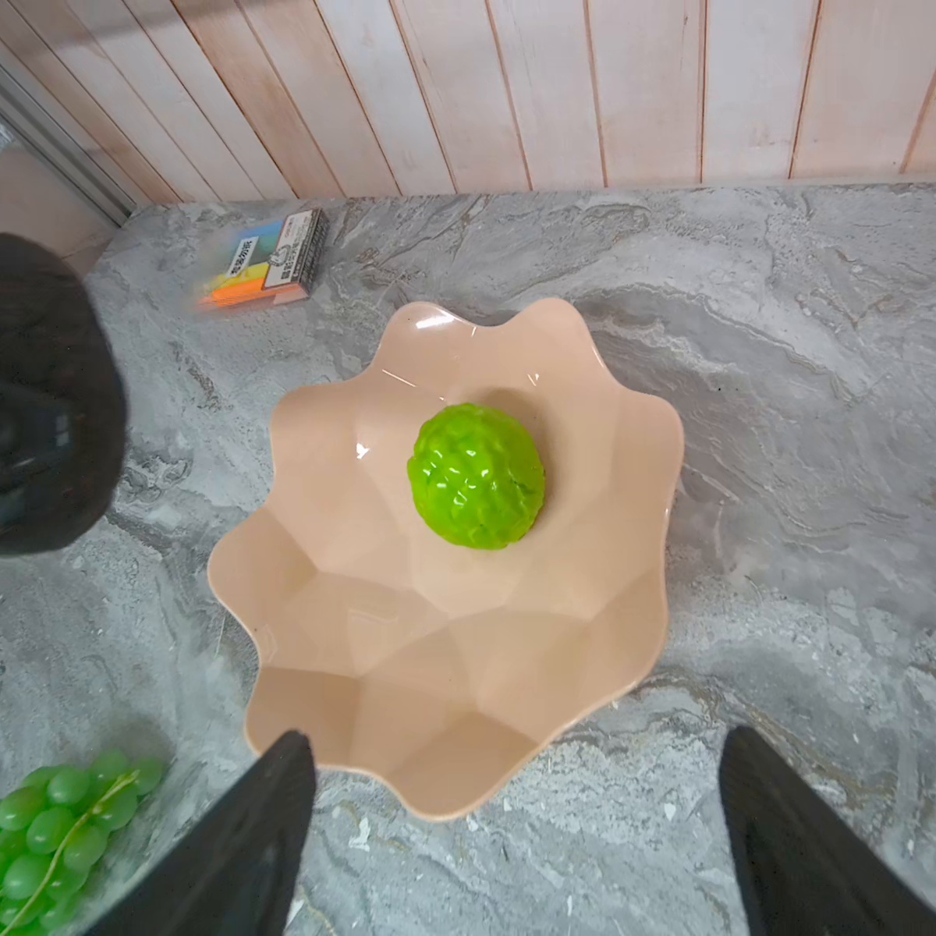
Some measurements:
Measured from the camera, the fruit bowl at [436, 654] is 28.3 centimeters away.
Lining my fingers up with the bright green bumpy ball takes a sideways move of 1.6 centimeters to the left.
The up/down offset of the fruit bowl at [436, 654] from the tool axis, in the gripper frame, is 12.8 centimeters down.
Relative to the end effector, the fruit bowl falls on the left.
